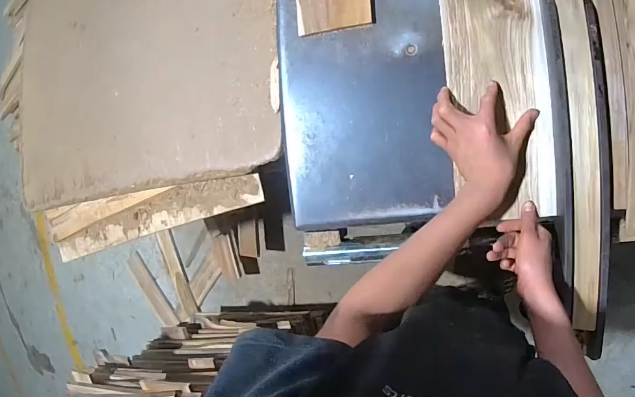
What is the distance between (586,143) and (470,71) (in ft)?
0.638

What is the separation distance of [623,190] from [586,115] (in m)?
0.134

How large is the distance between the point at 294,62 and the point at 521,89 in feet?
1.127

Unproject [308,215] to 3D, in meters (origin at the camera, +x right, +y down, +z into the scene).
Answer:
(-0.014, 0.026, 0.630)

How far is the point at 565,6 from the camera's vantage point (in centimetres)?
43.9

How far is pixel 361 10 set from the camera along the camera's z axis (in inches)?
21.71

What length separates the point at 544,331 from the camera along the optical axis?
0.423 m

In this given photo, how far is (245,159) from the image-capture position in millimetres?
655

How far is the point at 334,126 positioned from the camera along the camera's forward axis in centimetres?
59.7

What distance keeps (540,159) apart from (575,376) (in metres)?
0.310

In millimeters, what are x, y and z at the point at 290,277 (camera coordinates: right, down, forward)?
(-112, 309, 1579)

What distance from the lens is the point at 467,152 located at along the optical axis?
1.649ft

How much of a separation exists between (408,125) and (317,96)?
0.146m

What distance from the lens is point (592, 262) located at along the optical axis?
46.4 cm

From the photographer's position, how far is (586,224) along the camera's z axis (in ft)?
1.528

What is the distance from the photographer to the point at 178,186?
28.50 inches

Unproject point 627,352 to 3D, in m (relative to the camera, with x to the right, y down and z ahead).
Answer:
(1.244, 0.644, 1.187)

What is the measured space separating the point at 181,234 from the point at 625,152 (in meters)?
1.693
